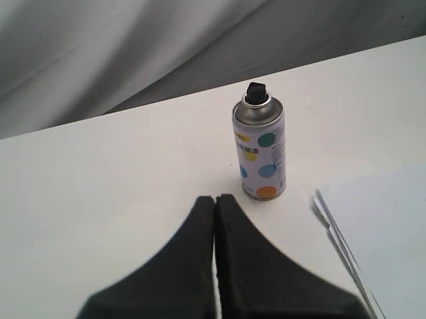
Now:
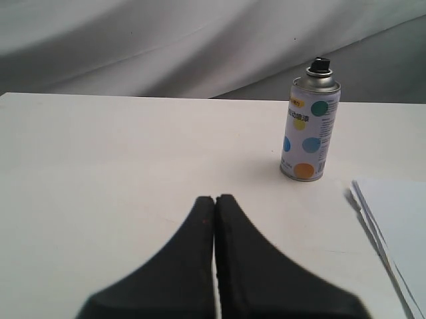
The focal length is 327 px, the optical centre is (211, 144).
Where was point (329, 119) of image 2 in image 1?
[279, 145]
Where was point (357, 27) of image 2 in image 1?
out of view
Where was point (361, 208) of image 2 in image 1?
[329, 225]
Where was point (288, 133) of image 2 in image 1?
[242, 162]
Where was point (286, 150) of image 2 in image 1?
[244, 176]
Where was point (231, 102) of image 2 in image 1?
[176, 102]
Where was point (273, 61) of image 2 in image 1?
[209, 27]
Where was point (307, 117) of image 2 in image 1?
[256, 150]
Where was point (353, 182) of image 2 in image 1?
[317, 192]
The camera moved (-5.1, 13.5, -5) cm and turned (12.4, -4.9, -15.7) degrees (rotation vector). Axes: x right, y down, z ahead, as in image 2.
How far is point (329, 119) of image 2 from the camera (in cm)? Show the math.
In image 1: (279, 145)
Lens distortion: small
With the camera's turn undone = (279, 145) rotated by (-12.4, 4.9, 15.7) degrees = (298, 241)
Disparity in y = 241 − 119 = 122 px
Pixels from centre = 241 − 144 = 97 px
Depth = (focal length × move down − pixels from centre × move ahead) ÷ disparity = (327 × 13.5 − 97 × (-5)) ÷ 122 = (4414.5 − (-485)) ÷ 122 = 4899.5 ÷ 122 = 40.2 cm
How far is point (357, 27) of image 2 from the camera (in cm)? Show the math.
In image 1: out of view, so can't triangulate
Depth ≈ 84.2 cm
